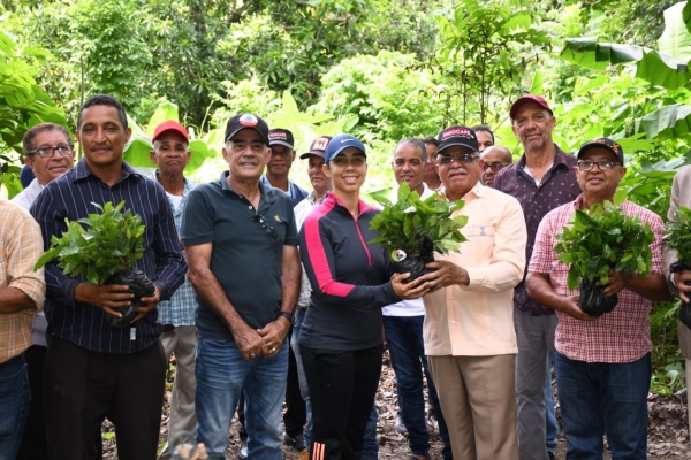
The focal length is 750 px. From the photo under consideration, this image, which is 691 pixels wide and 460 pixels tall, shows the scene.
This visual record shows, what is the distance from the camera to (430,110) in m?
14.4

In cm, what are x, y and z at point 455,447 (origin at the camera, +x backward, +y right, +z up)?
(-495, 73, -144)

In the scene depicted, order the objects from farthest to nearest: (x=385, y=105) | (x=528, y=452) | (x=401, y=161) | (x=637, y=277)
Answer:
(x=385, y=105)
(x=401, y=161)
(x=528, y=452)
(x=637, y=277)

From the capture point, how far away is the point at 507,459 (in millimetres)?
4777

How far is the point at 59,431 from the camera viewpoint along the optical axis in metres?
4.22

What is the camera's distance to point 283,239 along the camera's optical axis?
509 centimetres

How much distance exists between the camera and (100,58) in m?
14.6

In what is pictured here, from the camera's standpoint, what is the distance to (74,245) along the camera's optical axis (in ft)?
13.3

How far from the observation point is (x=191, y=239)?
479 centimetres

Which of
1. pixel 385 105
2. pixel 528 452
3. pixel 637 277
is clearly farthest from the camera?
pixel 385 105

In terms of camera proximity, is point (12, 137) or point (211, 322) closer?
point (211, 322)

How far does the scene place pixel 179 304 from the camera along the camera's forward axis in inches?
234

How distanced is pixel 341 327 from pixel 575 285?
4.86ft

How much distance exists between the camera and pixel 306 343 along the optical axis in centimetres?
487

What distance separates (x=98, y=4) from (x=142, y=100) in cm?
198

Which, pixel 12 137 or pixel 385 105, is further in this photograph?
pixel 385 105

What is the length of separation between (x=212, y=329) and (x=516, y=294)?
2362 millimetres

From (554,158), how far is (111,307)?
3597 mm

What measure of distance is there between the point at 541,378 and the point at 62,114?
17.6 ft

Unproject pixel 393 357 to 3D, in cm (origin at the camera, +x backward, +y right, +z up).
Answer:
(-648, 41, -110)

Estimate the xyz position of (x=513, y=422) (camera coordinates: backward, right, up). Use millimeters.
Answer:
(-4840, 1082, -1245)

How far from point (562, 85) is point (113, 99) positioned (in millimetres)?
12178
